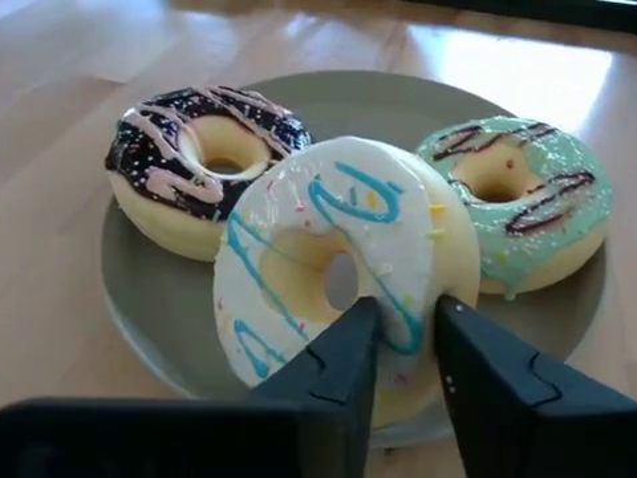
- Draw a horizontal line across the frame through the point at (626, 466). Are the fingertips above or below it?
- above
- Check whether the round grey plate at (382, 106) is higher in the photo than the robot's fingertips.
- yes
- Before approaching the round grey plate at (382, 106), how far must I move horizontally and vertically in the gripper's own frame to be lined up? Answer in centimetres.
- 0.5 cm right, 4.4 cm up
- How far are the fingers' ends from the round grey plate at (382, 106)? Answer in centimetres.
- approx. 17.0 cm
